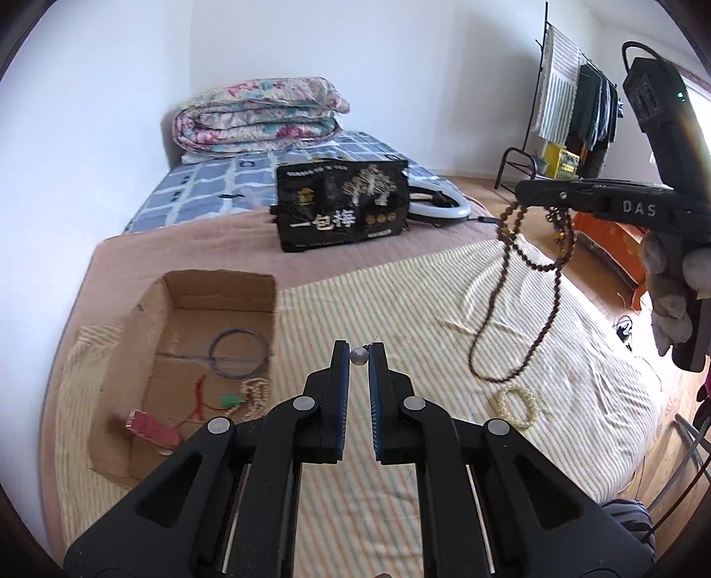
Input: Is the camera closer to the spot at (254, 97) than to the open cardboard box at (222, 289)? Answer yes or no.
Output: No
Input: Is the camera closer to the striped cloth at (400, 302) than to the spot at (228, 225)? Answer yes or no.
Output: Yes
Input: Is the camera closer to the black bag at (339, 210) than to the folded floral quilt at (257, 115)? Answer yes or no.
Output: Yes
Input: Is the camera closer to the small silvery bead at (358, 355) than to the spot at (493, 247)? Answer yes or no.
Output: Yes
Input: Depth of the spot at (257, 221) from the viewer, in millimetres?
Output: 518 mm
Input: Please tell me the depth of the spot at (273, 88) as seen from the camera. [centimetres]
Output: 84.0 cm
